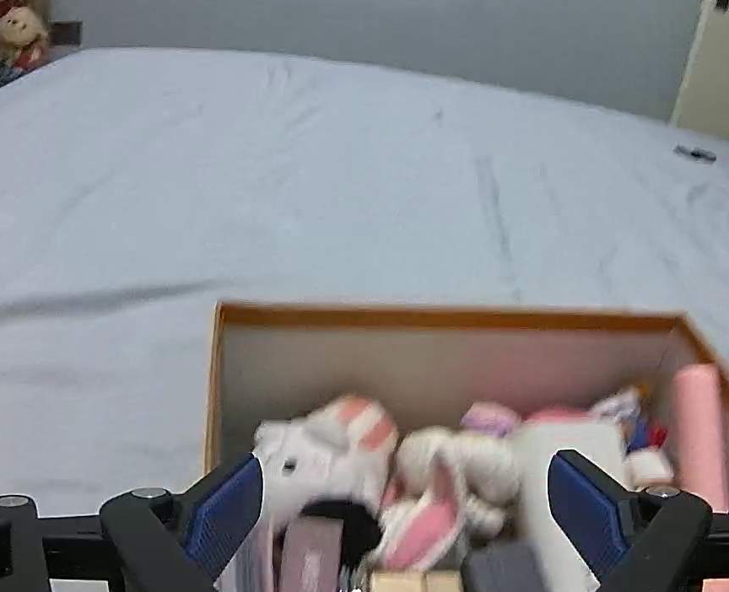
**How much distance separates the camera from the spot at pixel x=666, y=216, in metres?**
Close to 0.844m.

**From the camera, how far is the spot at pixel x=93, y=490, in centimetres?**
The depth is 33.4cm.

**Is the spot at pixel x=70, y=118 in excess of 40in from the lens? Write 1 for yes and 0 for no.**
0

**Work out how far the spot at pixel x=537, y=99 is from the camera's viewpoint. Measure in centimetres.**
Looks like 128.4cm.

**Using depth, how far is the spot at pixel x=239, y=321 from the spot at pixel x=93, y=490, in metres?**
Around 0.148m, point to point.

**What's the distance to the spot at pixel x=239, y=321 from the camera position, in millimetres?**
Estimated at 294mm.

